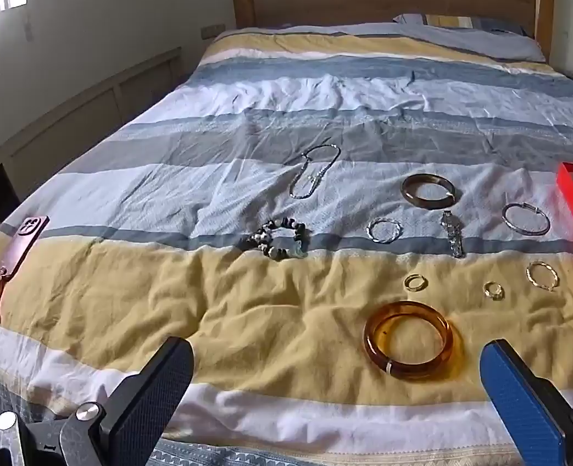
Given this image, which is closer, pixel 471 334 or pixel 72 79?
pixel 471 334

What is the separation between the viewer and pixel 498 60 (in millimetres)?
1194

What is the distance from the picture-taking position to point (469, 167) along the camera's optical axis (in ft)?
1.532

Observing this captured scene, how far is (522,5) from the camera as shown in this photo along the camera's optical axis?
1.223 meters

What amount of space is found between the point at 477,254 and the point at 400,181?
0.168 meters

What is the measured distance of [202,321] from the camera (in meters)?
0.321

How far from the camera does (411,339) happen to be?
26.1 centimetres

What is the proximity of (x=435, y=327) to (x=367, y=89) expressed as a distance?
75.3cm

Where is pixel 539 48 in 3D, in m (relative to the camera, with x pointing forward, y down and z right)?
(1.170, -0.973, 1.233)

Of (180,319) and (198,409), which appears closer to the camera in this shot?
(198,409)

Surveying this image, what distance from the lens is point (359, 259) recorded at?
34.8 centimetres

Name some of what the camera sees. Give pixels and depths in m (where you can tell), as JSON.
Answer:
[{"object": "amber bangle", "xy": [409, 347]}, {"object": "gold bracelet", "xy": [542, 276]}, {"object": "beaded bracelet", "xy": [277, 239]}, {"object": "chain necklace", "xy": [314, 170]}, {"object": "watch", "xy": [452, 233], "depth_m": 0.357}, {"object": "twisted silver bracelet", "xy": [384, 230]}]

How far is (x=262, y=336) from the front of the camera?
290 millimetres

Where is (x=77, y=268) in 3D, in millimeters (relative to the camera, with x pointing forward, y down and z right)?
(402, 45, -292)

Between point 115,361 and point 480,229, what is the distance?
0.433m

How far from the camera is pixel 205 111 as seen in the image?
2.772 ft

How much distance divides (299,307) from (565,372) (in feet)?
0.835

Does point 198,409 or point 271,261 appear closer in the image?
point 198,409
